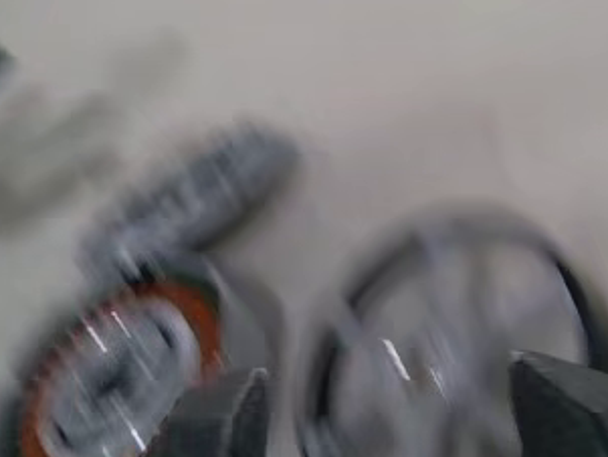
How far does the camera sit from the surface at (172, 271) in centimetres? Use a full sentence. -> The picture puts the surface at (172, 271) at a depth of 24 centimetres.
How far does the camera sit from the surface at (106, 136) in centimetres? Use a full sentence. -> The picture puts the surface at (106, 136) at a depth of 37 centimetres.
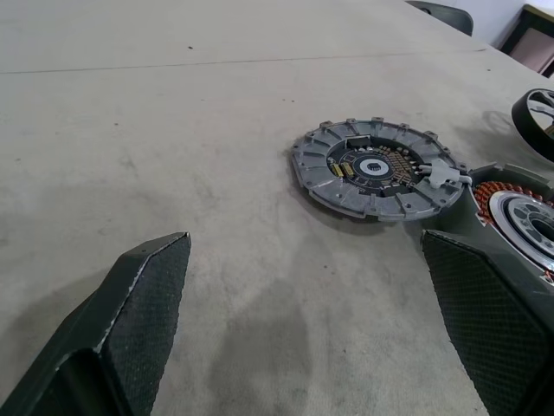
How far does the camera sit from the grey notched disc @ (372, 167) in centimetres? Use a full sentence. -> The picture puts the grey notched disc @ (372, 167) at a depth of 16 centimetres.
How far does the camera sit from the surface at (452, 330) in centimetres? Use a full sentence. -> The picture puts the surface at (452, 330) at a depth of 9 centimetres.
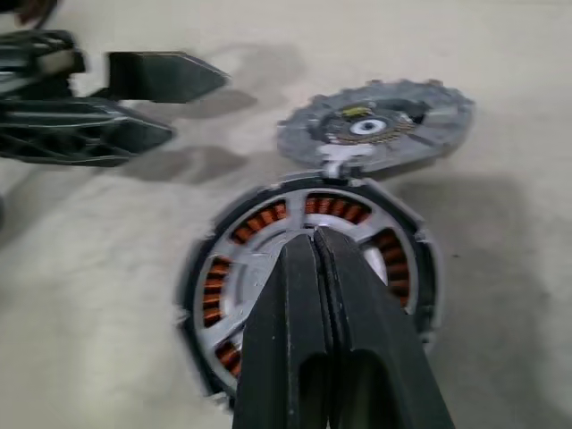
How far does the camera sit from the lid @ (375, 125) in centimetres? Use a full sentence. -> The picture puts the lid @ (375, 125) at a depth of 17 centimetres.
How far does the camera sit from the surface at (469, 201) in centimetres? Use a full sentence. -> The picture puts the surface at (469, 201) at a depth of 14 centimetres.
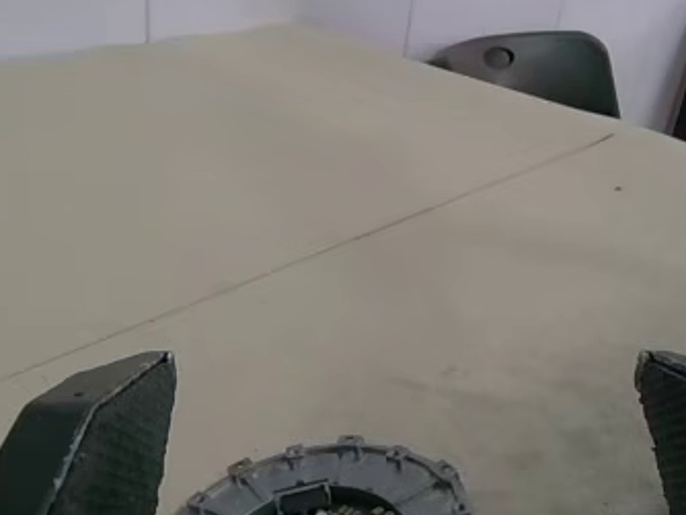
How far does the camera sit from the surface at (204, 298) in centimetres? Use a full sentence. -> The picture puts the surface at (204, 298) at a depth of 30 centimetres.
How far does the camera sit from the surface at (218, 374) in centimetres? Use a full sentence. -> The picture puts the surface at (218, 374) at a depth of 26 centimetres.
